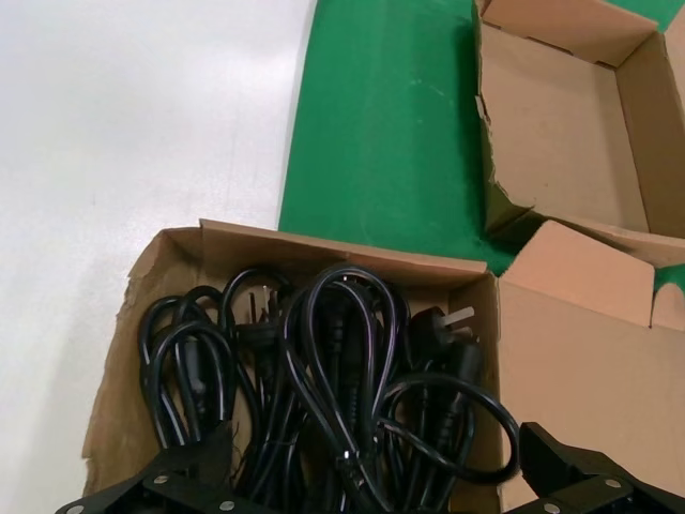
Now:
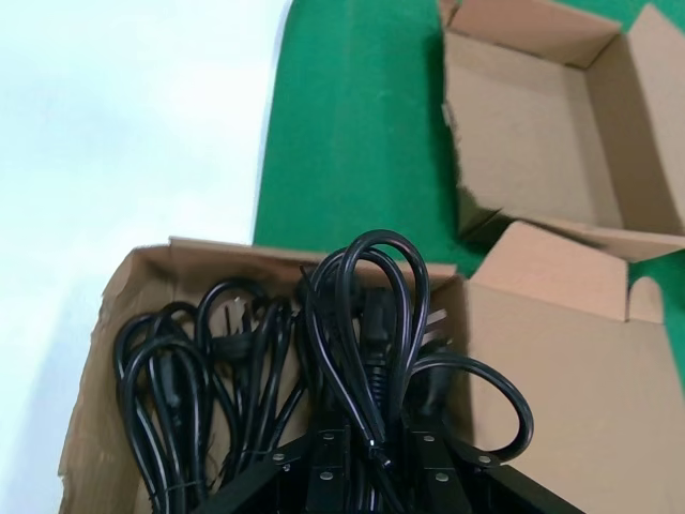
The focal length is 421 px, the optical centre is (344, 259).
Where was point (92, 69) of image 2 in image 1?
[119, 43]
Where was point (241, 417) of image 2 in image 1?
[263, 406]
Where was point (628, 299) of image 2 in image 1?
[653, 305]
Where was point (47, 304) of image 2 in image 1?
[69, 283]
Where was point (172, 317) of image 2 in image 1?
[197, 302]
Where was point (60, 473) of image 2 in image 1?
[84, 456]
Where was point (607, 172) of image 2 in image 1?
[634, 175]
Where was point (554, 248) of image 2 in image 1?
[585, 250]
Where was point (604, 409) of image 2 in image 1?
[626, 415]
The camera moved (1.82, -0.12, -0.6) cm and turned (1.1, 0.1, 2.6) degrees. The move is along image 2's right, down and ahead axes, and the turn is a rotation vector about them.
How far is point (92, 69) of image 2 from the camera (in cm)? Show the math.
Same point in image 1: (119, 43)
Lens distortion: small
With the camera's turn undone = (119, 43) rotated by (-1.1, -0.1, -2.6) degrees = (111, 63)
Shift in x = 111 - 92 = 19 px
Pixels from centre = 111 - 344 = -233 px
Depth = (focal length × move right - pixels from centre × move ahead) / shift = (421 × 1.82 - (-233) × (-0.6)) / 19 = (766.22 - 139.8) / 19 = 626.42 / 19 = 33.0 cm
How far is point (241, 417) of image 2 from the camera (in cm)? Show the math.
Same point in image 1: (263, 406)
Lens distortion: small
With the camera's turn undone = (263, 406) rotated by (-1.1, -0.1, -2.6) degrees = (269, 419)
Shift in x = 269 - 241 = 28 px
Pixels from centre = 269 - 344 = -75 px
Depth = (focal length × move right - pixels from centre × move ahead) / shift = (421 × 1.82 - (-75) × (-0.6)) / 28 = (766.22 - 45) / 28 = 721.22 / 28 = 25.8 cm
